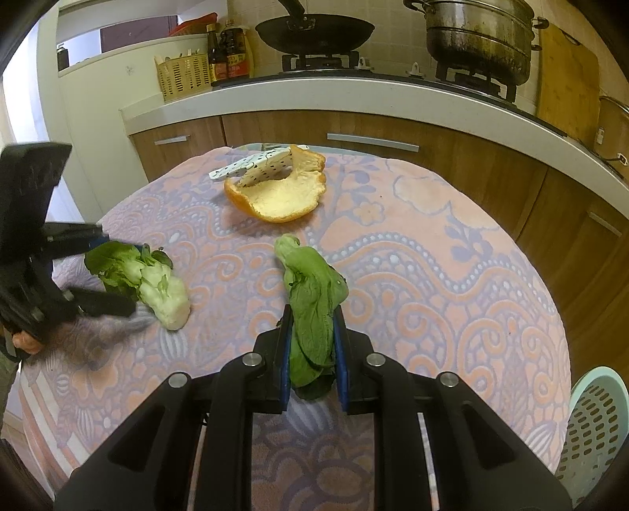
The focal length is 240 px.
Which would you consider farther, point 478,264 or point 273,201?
point 273,201

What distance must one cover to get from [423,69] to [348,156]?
67.1 cm

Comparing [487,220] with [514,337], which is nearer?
[514,337]

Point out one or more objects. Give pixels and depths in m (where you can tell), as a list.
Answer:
- dotted paper scrap [255,165]: 0.197 m
- orange peel [279,196]: 0.215 m
- pale green perforated basket [593,424]
- white counter [354,90]: 0.278 m

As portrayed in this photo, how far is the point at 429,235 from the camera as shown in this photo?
7.45 inches

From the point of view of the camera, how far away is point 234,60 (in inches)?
25.42

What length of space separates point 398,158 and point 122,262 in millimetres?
372

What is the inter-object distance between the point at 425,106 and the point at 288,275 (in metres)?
0.291

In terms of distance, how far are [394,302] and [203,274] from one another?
143 millimetres

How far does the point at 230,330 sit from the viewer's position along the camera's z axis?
14.4 cm

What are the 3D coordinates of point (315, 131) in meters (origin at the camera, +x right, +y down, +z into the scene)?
(0.003, -0.201, 0.357)

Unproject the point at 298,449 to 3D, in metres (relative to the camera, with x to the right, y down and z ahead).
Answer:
(-0.008, 0.098, 0.093)

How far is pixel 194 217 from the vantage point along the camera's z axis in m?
0.230

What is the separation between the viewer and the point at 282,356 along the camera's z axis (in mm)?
83

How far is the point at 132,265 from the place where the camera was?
0.149m

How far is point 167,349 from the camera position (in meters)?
0.133

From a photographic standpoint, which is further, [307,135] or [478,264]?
[307,135]

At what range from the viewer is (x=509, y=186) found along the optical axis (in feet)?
0.909
